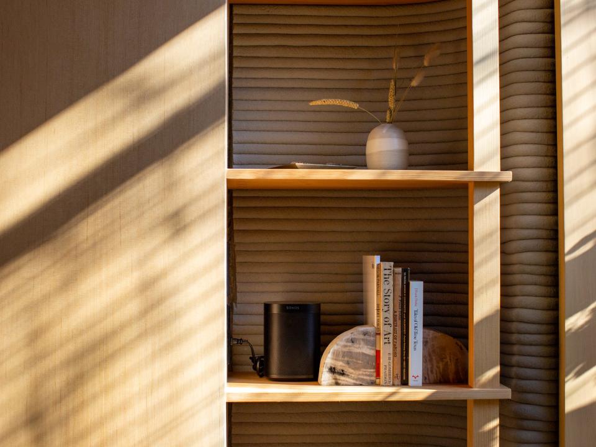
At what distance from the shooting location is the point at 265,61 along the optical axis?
1.67 meters

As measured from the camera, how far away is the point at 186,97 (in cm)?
128

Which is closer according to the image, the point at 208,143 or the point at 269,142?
the point at 208,143

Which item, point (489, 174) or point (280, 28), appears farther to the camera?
point (280, 28)

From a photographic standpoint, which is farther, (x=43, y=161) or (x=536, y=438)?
(x=536, y=438)

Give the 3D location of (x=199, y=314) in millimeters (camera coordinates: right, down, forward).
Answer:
(-223, 206, 1253)

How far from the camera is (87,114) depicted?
49.9 inches

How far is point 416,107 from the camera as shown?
65.9 inches

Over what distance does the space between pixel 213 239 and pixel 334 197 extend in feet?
1.67

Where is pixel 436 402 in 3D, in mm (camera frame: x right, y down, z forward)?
(408, 527, 1628)

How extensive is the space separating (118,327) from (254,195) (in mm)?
580

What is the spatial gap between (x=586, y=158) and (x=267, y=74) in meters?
0.93

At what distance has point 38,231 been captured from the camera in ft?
4.11

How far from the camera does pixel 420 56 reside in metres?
1.67

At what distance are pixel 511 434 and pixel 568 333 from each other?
0.32 metres

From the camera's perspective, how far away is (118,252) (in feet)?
4.11

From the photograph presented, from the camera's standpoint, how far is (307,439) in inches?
63.9

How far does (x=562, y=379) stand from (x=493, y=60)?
0.84 metres

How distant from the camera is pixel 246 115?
1661 mm

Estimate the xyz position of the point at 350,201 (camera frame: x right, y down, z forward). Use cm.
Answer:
(16, -7, 166)

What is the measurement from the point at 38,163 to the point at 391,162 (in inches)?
32.8
